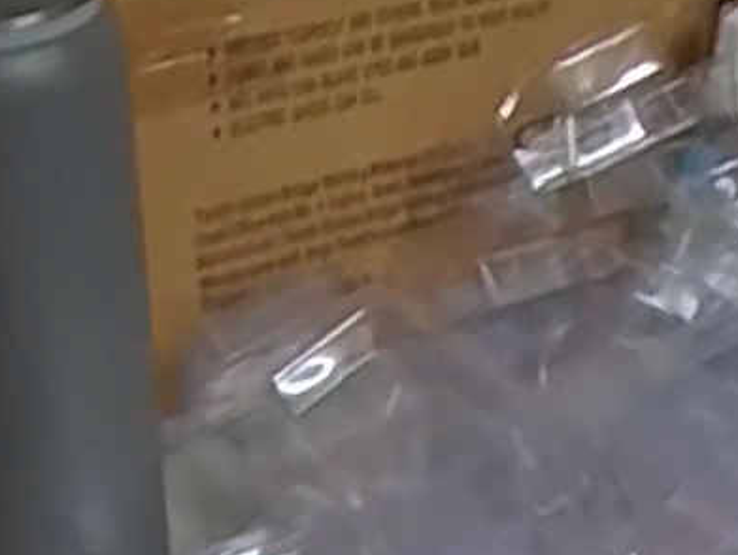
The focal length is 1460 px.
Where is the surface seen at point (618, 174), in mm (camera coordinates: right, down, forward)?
(101, -42, 592)

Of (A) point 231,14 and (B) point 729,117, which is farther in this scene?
(B) point 729,117

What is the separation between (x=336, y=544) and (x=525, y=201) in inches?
7.10

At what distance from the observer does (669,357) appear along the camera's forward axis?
544mm

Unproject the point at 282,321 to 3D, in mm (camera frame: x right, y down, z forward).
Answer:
(-37, 19, 615)

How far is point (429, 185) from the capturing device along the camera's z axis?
2.043ft

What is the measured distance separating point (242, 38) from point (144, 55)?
0.127 feet

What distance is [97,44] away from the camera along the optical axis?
0.40 m

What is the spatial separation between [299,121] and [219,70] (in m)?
0.04

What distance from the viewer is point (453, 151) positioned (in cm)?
61.6

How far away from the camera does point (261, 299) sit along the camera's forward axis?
609 millimetres

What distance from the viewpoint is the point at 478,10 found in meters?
0.59

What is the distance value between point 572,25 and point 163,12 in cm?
18.3

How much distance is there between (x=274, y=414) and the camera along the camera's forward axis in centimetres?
59.2

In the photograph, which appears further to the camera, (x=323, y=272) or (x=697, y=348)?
(x=323, y=272)

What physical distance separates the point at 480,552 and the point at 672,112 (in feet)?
0.70

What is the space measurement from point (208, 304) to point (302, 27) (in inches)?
4.83

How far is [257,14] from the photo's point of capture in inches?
21.90

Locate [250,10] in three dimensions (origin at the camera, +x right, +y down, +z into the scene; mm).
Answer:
(-46, -103, 555)

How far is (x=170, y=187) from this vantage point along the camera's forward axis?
1.842 feet
